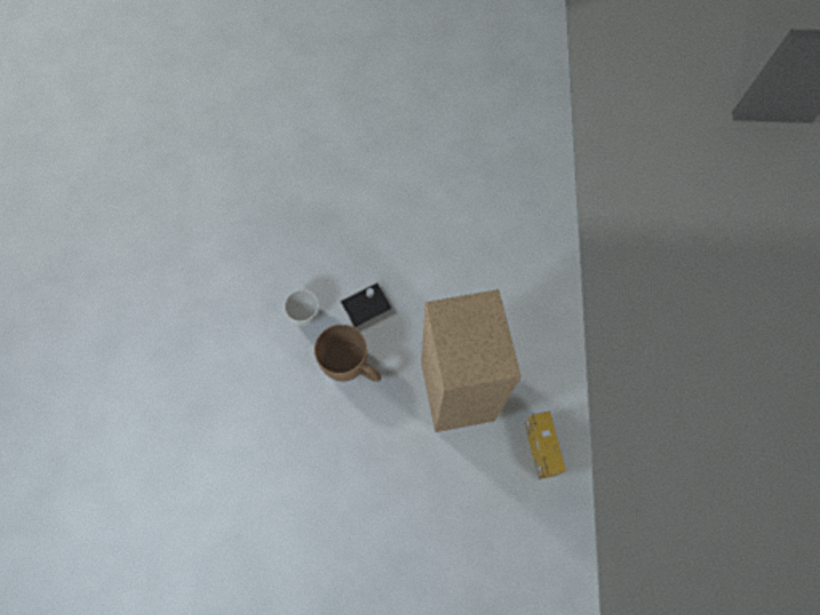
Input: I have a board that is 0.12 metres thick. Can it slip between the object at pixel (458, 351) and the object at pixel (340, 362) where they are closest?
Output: no
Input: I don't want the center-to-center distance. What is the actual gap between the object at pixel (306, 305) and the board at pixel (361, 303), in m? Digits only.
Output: 0.03
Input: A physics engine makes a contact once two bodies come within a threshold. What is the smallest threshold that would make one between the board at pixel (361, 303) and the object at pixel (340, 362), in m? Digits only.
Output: 0.02
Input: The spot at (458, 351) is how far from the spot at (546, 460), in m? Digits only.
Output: 0.24
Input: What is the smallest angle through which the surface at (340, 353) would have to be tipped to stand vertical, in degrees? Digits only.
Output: 89
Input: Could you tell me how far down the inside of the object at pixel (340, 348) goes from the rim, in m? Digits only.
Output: 0.06
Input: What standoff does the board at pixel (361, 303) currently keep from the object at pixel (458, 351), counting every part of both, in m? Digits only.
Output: 0.09
